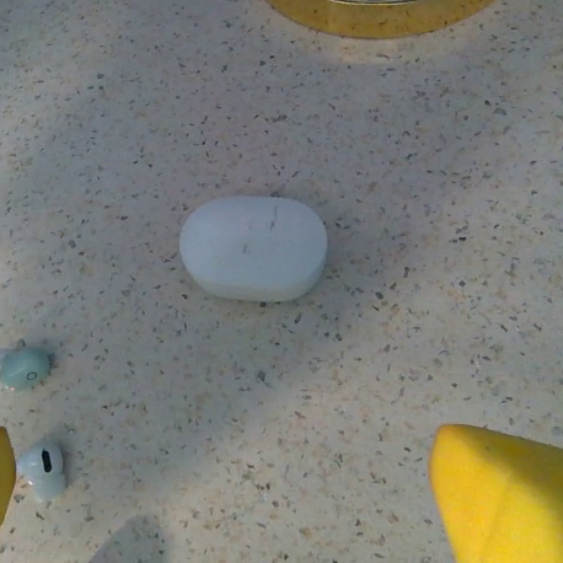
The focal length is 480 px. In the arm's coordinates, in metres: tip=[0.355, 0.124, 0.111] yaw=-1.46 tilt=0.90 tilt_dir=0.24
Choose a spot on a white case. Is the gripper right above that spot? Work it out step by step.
White case: at (253, 246)
Where the gripper would land: (261, 471)
Gap right in the picture ≈ 0.003 m
Gap up in the picture ≈ 0.080 m
Picture right, in the arm's axes = (cos(yaw), sin(yaw)) = (cos(-1.46), sin(-1.46)) = (0.111, -0.994)
Picture up, in the arm's axes = (-sin(yaw), cos(yaw)) = (0.994, 0.111)
Move = gap right × picture right + gap up × picture up = 0.003 × (0.111, -0.994) + 0.080 × (0.994, 0.111) = (0.080, 0.006) m
Goal = tip + move = (0.355, 0.124) + (0.080, 0.006) = (0.435, 0.130) m
Length of the move = √(0.080² + 0.006²) = 0.080 m
Lined up (within 0.02 m)? 0.080 ≥ 0.02, so no
